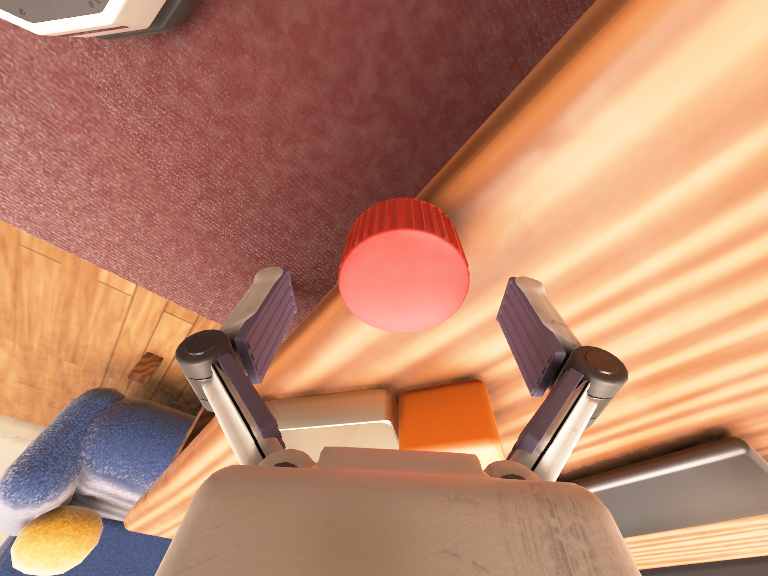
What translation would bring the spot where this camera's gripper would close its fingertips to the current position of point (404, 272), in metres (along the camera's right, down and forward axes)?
(0.003, -0.009, -0.007)

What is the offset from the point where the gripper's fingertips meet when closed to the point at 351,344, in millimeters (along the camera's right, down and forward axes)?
(-29, 38, 74)

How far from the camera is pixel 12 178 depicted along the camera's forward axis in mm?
956

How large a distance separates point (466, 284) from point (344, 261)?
0.06 meters

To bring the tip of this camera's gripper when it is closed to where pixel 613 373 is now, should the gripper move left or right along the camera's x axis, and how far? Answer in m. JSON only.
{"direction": "right", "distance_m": 0.060}

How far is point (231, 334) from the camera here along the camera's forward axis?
99mm

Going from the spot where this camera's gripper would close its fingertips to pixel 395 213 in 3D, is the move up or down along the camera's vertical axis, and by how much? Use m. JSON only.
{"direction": "up", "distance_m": 0.035}

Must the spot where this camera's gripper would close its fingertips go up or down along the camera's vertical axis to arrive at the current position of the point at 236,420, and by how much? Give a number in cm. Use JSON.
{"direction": "down", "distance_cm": 3.3}

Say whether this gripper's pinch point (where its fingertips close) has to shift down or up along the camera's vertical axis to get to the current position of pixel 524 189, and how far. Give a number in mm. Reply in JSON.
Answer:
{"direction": "up", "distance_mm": 49}

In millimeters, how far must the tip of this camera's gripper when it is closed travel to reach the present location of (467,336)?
88

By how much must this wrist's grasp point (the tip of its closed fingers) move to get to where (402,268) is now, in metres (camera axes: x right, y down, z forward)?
(0.002, -0.011, -0.008)

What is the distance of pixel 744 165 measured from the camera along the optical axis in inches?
5.05

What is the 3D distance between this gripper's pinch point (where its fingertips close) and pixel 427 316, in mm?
22

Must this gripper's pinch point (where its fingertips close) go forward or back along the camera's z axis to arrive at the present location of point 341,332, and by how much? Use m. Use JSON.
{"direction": "forward", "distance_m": 0.068}

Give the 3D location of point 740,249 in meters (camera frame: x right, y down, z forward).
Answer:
(0.186, -0.020, 0.153)

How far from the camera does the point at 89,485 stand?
3.921 feet

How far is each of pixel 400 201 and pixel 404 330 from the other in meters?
0.06

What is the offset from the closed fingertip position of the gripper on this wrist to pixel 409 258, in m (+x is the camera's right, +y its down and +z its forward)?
(0.005, -0.015, -0.011)

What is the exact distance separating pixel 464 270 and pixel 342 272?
5.4 centimetres

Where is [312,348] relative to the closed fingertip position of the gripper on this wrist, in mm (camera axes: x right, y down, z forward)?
(-59, 42, 82)
